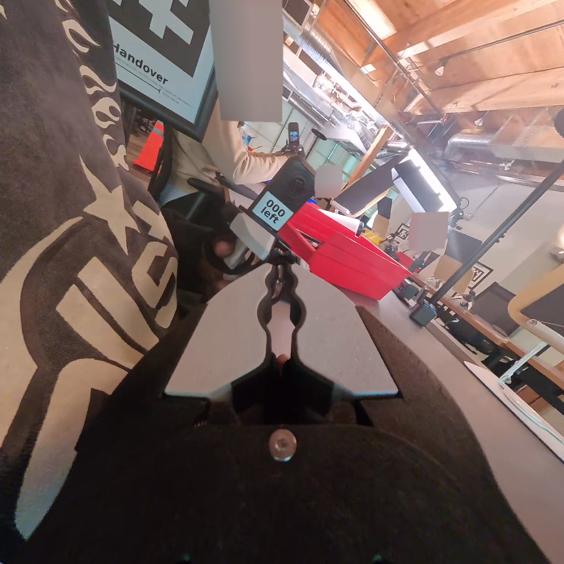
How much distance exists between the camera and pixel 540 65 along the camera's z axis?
2.908m

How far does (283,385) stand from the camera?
0.178 m

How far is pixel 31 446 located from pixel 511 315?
2.577 feet

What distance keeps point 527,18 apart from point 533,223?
2.897 meters

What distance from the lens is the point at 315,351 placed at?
0.250 feet

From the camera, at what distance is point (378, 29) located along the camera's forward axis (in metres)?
3.859

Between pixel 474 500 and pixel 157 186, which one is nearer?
pixel 474 500

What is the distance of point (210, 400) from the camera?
6.2 cm

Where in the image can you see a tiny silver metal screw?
(278, 274)

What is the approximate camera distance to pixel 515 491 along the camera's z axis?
0.259m

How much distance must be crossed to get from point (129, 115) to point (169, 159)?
0.554m

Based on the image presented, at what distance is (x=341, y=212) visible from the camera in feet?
4.683

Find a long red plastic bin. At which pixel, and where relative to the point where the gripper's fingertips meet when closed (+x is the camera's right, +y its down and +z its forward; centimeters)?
[351,262], offset (14.1, -3.1, 33.5)

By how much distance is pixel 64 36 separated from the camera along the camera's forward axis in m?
0.154

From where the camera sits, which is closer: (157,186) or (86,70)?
(86,70)

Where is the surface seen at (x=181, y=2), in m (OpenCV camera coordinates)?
(-0.156, -0.434, 0.368)

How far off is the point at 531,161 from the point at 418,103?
2.219 metres

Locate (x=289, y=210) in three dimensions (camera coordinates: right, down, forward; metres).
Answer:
(0.009, -0.083, 0.274)

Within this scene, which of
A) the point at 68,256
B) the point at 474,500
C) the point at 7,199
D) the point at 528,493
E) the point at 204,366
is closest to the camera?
the point at 474,500
